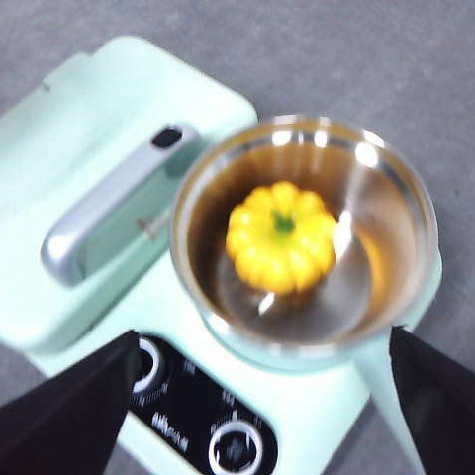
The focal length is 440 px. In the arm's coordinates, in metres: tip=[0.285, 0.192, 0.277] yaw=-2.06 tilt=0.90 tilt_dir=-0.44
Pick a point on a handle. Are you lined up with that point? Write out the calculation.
Handle: pixel (168, 153)
Spot straight below the gripper: (280, 431)
Gap right in the image ≈ -0.071 m
Gap up in the image ≈ 0.164 m
Image right, in the arm's axes = (cos(yaw), sin(yaw)) = (cos(-2.06), sin(-2.06)) = (-0.470, -0.883)
Image up, in the arm's axes = (-sin(yaw), cos(yaw)) = (0.883, -0.470)
Move = gap right * image right + gap up * image up = -0.071 * (-0.470, -0.883) + 0.164 * (0.883, -0.470) = (0.178, -0.014) m
Goal = tip + move = (0.285, 0.192) + (0.178, -0.014) = (0.463, 0.178) m
Distance to move = sqrt(0.178^2 + (-0.014)^2) = 0.179 m
Lined up (within 0.02 m)? 0.179 >= 0.02, so no
